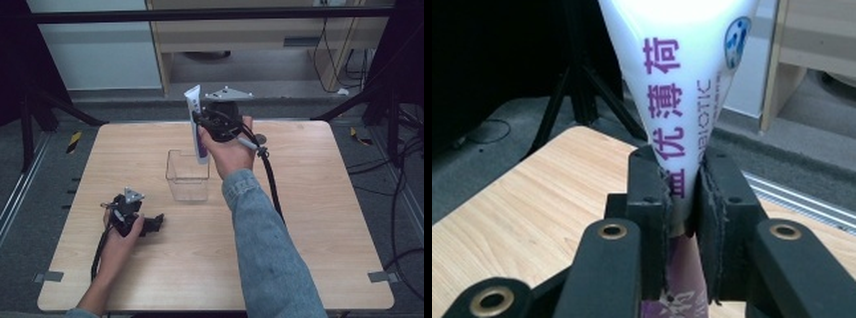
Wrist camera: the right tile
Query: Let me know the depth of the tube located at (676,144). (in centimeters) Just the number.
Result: 8.4
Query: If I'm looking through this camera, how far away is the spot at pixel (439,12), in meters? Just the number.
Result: 1.285
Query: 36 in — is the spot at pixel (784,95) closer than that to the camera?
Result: no
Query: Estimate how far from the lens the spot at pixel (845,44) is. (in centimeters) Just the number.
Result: 115.7
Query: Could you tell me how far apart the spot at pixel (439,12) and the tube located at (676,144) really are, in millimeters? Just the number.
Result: 1516
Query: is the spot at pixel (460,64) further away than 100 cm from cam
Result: yes
